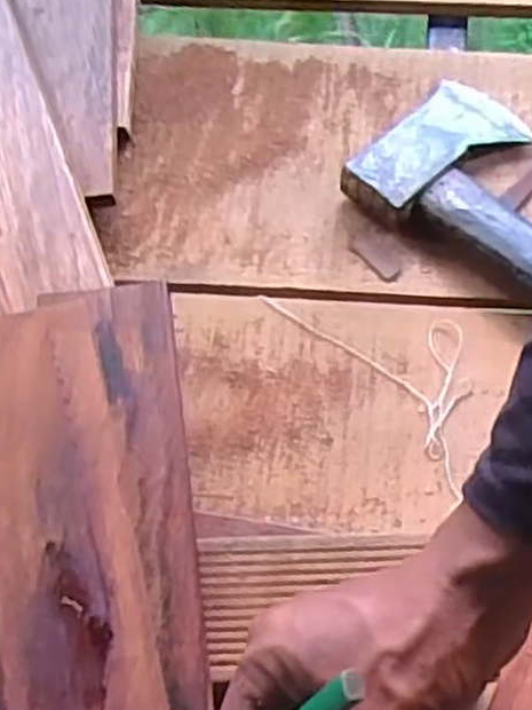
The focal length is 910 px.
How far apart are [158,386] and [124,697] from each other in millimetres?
147

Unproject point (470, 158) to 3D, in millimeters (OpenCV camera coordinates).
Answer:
(131, -124, 576)

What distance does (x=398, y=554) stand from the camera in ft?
1.349

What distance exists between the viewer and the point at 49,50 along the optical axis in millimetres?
621

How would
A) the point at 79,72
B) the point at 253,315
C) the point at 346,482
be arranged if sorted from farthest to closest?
the point at 79,72, the point at 253,315, the point at 346,482

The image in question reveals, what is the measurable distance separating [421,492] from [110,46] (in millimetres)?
347

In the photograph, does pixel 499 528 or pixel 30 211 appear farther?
pixel 30 211

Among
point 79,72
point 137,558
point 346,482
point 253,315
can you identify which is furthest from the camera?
point 79,72

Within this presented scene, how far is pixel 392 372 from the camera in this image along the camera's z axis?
51.8 cm

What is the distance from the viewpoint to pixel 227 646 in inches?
15.83

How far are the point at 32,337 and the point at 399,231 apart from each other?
0.228 m

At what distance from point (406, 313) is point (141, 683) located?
26.3 centimetres

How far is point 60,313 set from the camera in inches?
18.23

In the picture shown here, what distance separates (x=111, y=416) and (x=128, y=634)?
105 mm

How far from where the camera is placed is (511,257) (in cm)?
51.8

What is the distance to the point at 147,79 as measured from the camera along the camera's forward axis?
2.088 feet

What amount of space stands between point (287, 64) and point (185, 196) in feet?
0.402

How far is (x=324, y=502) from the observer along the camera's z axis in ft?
1.594

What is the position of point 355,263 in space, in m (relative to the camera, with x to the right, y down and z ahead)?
(0.055, -0.054, 0.552)

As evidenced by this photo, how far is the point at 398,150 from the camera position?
560 mm

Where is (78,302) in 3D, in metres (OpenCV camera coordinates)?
(-0.091, -0.025, 0.469)

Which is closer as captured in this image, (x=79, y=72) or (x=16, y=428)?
(x=16, y=428)

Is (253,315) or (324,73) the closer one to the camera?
(253,315)
